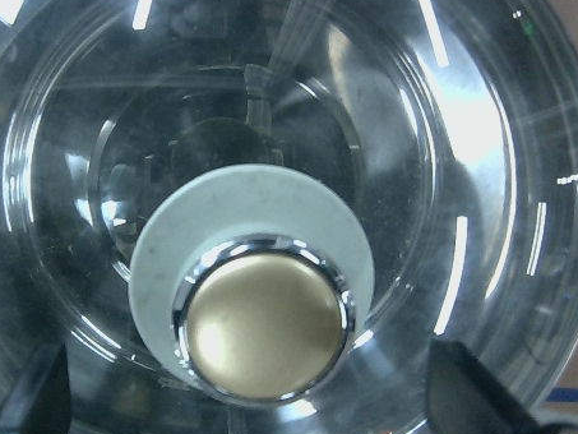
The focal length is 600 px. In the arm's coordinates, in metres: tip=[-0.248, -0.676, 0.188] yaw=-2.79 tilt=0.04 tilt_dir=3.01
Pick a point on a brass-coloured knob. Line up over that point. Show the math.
Brass-coloured knob: pixel (263, 326)
Where the gripper would land: (246, 359)
Error right in the image ≈ 0.003 m
Error up in the image ≈ 0.016 m
Image right, in the arm's axes = (cos(yaw), sin(yaw)) = (cos(-2.79), sin(-2.79)) = (-0.939, -0.344)
Image up, in the arm's axes = (-sin(yaw), cos(yaw)) = (0.344, -0.939)
Move = error right × image right + error up × image up = 0.003 × (-0.939, -0.344) + 0.016 × (0.344, -0.939) = (0.003, -0.016) m
New position = tip + move = (-0.248, -0.676) + (0.003, -0.016) = (-0.245, -0.692) m
Distance to move = √(0.003² + (-0.016)²) = 0.016 m
Lined up before the move (within 0.02 m)? 0.016 < 0.02, so yes
